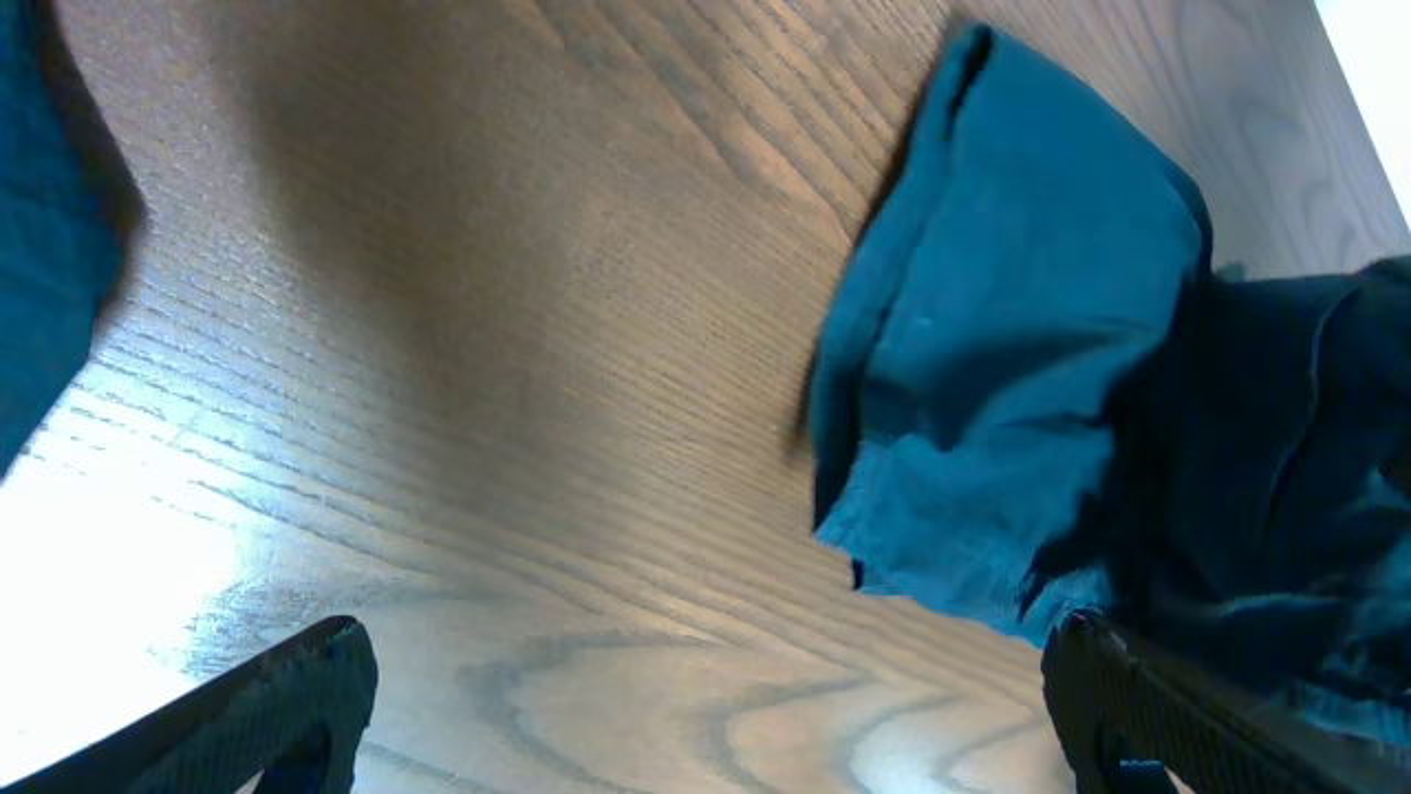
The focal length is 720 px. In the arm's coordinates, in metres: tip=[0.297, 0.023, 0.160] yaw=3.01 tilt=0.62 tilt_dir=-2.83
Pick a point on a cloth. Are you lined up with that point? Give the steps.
Cloth: pixel (60, 254)
Where the gripper would land if it went straight down: (428, 407)
Error right in the image ≈ -0.083 m
Error up in the image ≈ 0.051 m
Image right, in the arm's axes = (cos(yaw), sin(yaw)) = (cos(3.01), sin(3.01)) = (-0.991, 0.131)
Image up, in the arm's axes = (-sin(yaw), cos(yaw)) = (-0.131, -0.991)
Move = error right * image right + error up * image up = -0.083 * (-0.991, 0.131) + 0.051 * (-0.131, -0.991) = (0.076, -0.061) m
Target = tip + move = (0.297, 0.023) + (0.076, -0.061) = (0.373, -0.038) m
Distance to move = sqrt(0.076^2 + (-0.061)^2) = 0.097 m
Lined up (within 0.02 m)? 0.097 >= 0.02, so no
